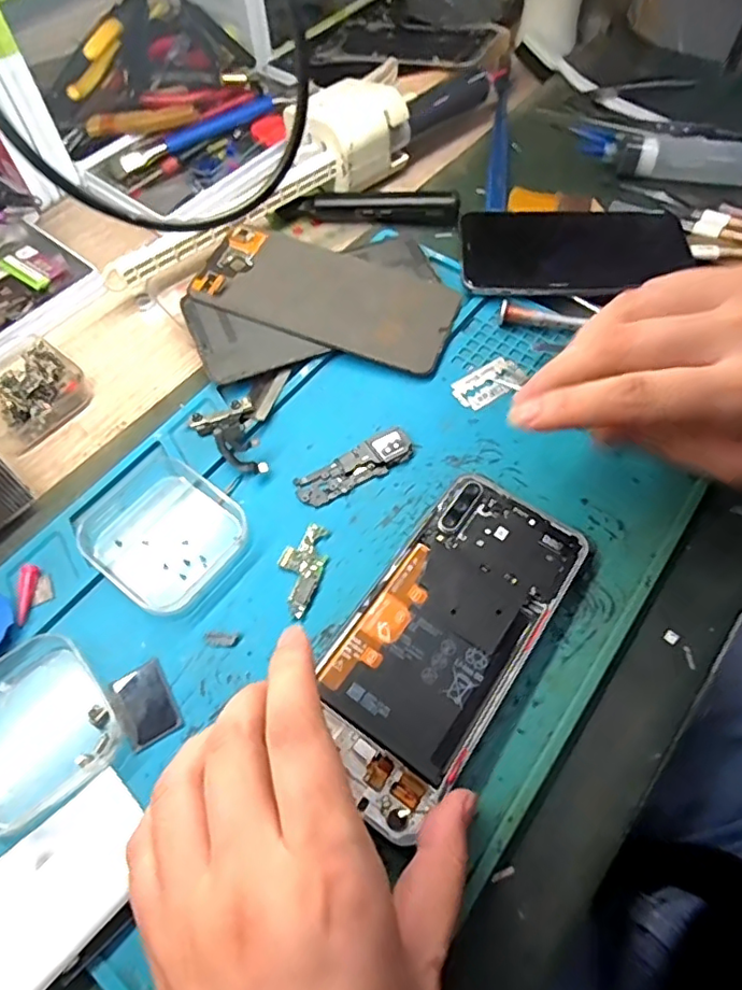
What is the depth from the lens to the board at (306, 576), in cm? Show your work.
Edges: (325, 528), (291, 617)
Real size across the view ≈ 4.5 cm
Size in pixels = √((325 − 291)² + (617 − 528)²) = 95 px
Focal length ≈ 610 px
Distance from the camera = focal length × real size ÷ size in pixels = 610 × 4.5 ÷ 95 = 28.9 cm
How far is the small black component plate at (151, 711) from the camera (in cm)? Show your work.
Edges: (129, 672), (162, 738)
Real size across the view ≈ 3.1 cm
Size in pixels = √((162 − 129)² + (738 − 672)²) = 74 px
Distance from the camera = focal length × real size ÷ size in pixels = 610 × 3.1 ÷ 74 = 25.6 cm
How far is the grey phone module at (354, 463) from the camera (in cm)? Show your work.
Edges: (297, 498), (410, 440)
Real size across the view ≈ 6.5 cm
Size in pixels = √((410 − 297)² + (498 − 440)²) = 127 px
Distance from the camera = focal length × real size ÷ size in pixels = 610 × 6.5 ÷ 127 = 31.2 cm
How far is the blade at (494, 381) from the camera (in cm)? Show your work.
Edges: (457, 401), (520, 368)
Real size across the view ≈ 4.0 cm
Size in pixels = √((520 − 457)² + (401 − 368)²) = 71 px
Distance from the camera = focal length × real size ÷ size in pixels = 610 × 4.0 ÷ 71 = 34.4 cm
